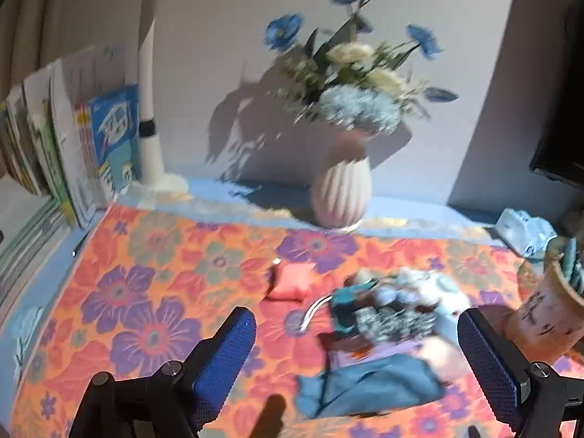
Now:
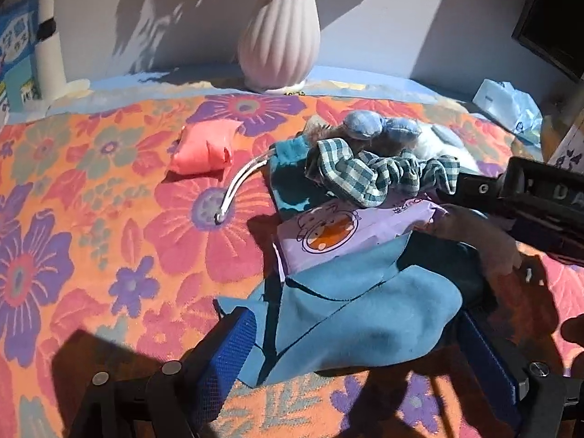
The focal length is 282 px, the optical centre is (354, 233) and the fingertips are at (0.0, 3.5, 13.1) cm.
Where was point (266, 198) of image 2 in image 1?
[329, 321]
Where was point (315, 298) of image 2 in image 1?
[346, 380]
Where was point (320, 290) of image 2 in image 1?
[349, 376]
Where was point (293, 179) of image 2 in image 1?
[346, 312]
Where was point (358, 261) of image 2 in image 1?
[371, 369]
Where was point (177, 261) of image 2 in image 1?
[275, 352]
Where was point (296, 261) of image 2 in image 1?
[340, 363]
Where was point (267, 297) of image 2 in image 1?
[322, 377]
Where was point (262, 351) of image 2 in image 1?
[318, 402]
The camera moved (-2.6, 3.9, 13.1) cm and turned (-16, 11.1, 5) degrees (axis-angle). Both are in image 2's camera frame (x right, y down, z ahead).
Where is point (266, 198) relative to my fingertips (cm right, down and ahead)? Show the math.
In image 1: (329, 321)
Lens distortion: too large to triangulate
Depth ~ 17.5 cm
Right of the camera ~ -5.7 cm
Down from the camera ~ -2.3 cm
From the fingertips = (right, down, depth) - fingertips = (-5.7, -2.3, 17.5) - (0.0, 3.5, 13.1) = (-5.7, -5.8, 4.4) cm
Between the fingers? no
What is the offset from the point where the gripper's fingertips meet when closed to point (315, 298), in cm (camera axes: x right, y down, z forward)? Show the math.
In image 1: (346, 380)
Lens distortion: too large to triangulate
Depth ~ 11.3 cm
Right of the camera = (x - centre x) * depth / focal length = (315 - 354) * 11.3 / 282 = -1.6 cm
Down from the camera = (y - centre y) * depth / focal length = (298 - 233) * 11.3 / 282 = 2.6 cm
From the fingertips = (right, down, depth) - fingertips = (-1.6, 2.6, 11.3) - (0.0, 3.5, 13.1) = (-1.6, -0.9, -1.8) cm
Between the fingers? maybe
